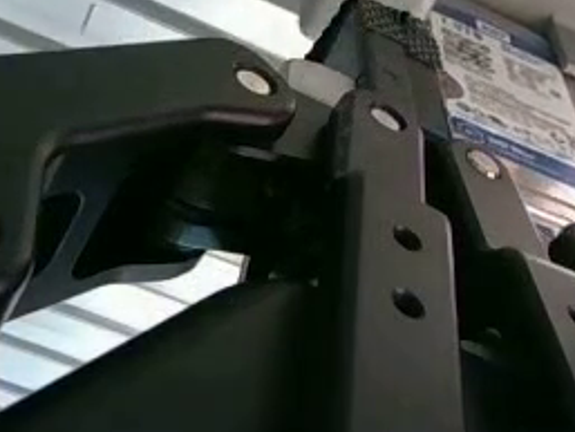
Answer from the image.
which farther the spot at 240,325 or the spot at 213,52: the spot at 213,52
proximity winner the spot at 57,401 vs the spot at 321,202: the spot at 57,401
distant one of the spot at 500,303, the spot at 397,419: the spot at 500,303
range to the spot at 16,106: 9.1 cm
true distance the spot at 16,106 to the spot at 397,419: 4.9 cm
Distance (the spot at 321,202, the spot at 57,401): 4.7 cm
